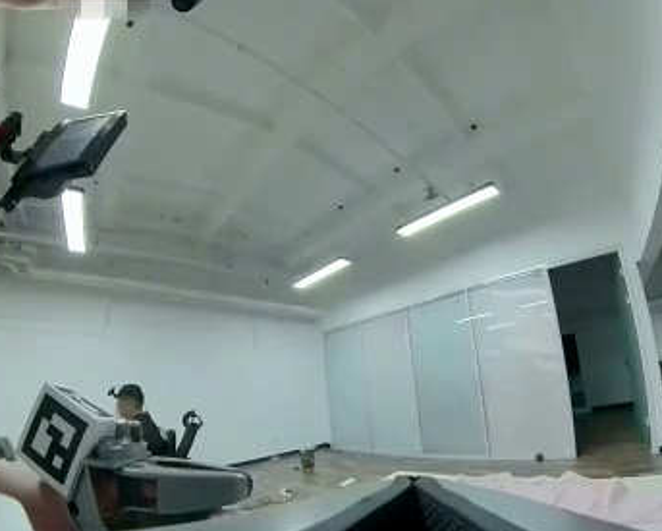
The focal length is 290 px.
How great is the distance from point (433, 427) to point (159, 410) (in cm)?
401.2

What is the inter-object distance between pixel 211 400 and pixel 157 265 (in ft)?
7.29

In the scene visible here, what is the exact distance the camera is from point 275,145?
331.6cm

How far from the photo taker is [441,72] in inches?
93.59

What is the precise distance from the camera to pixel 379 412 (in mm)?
4220

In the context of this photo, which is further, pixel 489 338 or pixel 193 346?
pixel 193 346

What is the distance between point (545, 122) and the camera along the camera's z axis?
247.1cm

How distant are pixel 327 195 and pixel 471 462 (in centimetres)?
401.8

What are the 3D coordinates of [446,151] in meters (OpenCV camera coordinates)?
(1.248, -1.360, 3.160)

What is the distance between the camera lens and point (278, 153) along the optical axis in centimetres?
333.0

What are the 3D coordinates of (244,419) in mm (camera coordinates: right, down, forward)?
(-1538, 2417, 4409)

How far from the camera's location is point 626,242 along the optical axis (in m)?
2.14

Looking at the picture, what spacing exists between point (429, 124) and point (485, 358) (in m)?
2.83

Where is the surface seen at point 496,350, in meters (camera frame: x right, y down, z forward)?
(2.023, 1.004, 3.058)

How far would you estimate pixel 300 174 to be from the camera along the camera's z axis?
148.14 inches

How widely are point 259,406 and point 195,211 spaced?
3180 millimetres

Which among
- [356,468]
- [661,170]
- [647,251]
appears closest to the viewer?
[661,170]

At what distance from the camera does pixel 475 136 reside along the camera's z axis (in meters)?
2.89

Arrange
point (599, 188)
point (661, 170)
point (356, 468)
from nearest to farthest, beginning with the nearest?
point (661, 170) < point (599, 188) < point (356, 468)

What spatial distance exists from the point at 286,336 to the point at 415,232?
299.7cm

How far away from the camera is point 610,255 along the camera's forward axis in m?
2.34

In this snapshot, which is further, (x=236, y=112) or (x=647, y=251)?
(x=236, y=112)

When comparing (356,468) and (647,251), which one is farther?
(356,468)
